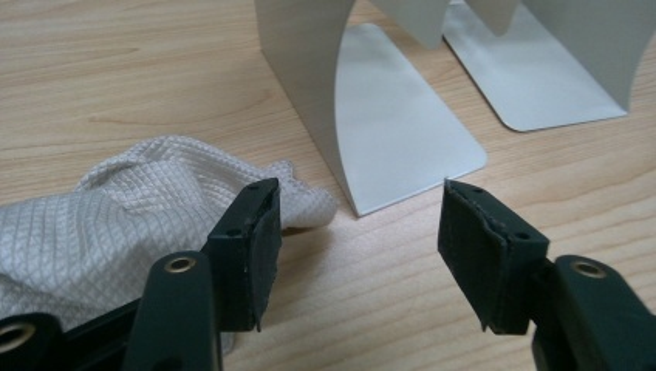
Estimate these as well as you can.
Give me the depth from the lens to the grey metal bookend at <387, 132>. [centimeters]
About 19.0 cm from the camera.
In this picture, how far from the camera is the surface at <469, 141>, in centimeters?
I'd estimate 19.0 cm.
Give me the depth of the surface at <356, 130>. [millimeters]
Estimated at 189 mm.
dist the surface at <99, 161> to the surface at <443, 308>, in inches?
That's roughly 7.0 in.
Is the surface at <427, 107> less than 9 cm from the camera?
no
